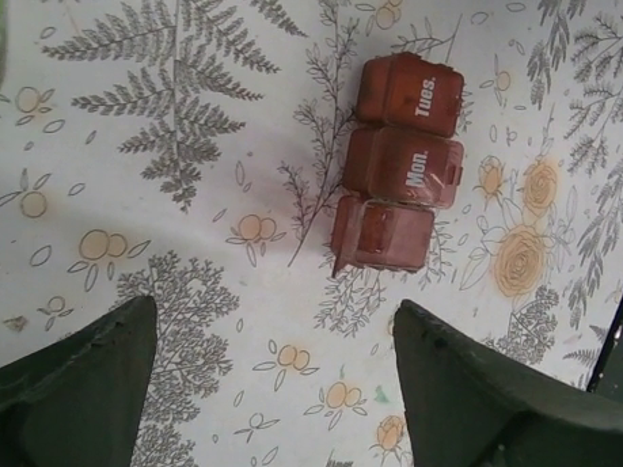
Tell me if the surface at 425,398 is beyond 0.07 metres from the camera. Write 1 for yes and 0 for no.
1
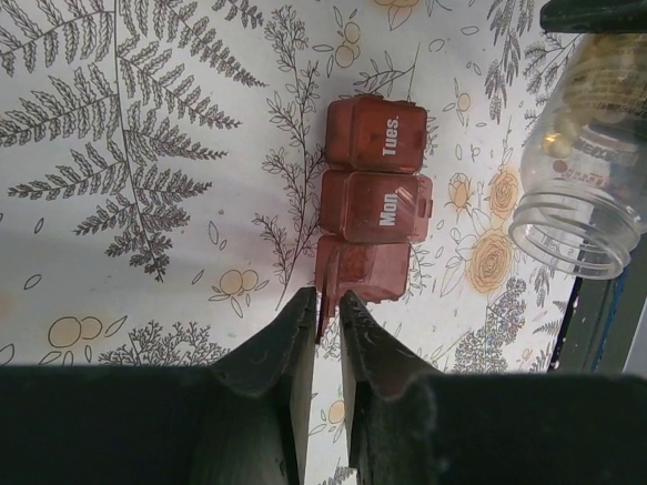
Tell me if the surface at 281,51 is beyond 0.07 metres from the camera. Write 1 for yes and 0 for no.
1
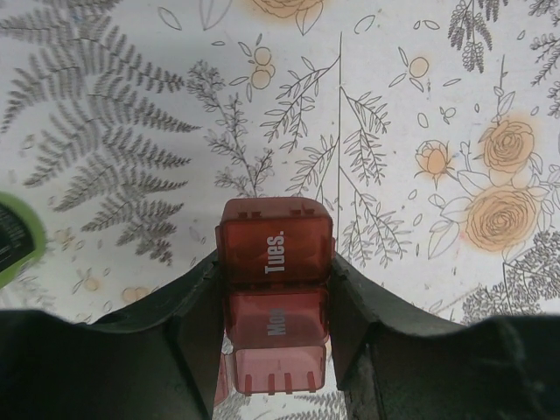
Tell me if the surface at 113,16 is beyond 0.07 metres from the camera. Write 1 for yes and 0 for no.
1
